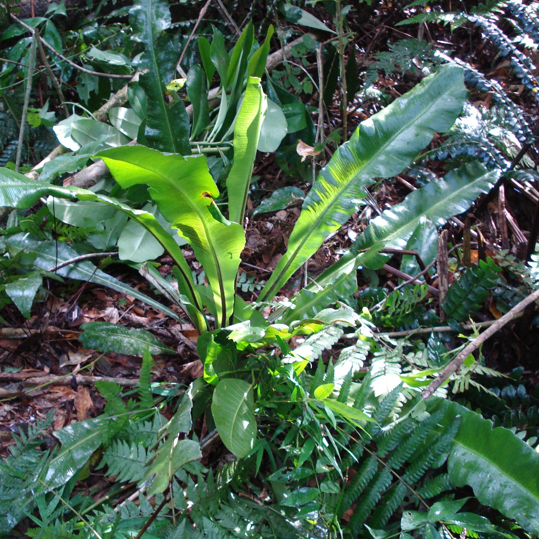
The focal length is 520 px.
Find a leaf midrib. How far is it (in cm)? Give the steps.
Pixel: (346, 186)
Edge pixels: (266, 294), (450, 86)
Size in the image = √((450 − 266)² + (294 − 86)²) = 278 px
True size ≈ 52.6 cm
Distance from the camera = focal length × true size / size in the image = 520 × 52.6 / 278 = 98.4 cm
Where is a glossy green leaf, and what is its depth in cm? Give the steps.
Pixel: (371, 164)
Edge pixels: (259, 298), (459, 67)
Size in the image = √((459 − 259)² + (298 − 67)²) = 306 px
True size ≈ 56.7 cm
Distance from the camera = focal length × true size / size in the image = 520 × 56.7 / 306 = 96.4 cm
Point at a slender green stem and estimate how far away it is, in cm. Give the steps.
Pixel: (26, 104)
Edge pixels: (17, 170), (33, 37)
Size in the image = √((33 − 17)² + (170 − 37)²) = 134 px
True size ≈ 36.1 cm
Distance from the camera = focal length × true size / size in the image = 520 × 36.1 / 134 = 140.1 cm
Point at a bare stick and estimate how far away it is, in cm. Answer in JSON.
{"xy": [26, 379], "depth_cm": 104.1}
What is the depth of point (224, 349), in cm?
90.0
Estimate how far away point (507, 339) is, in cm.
101.1
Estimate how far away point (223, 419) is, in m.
0.775
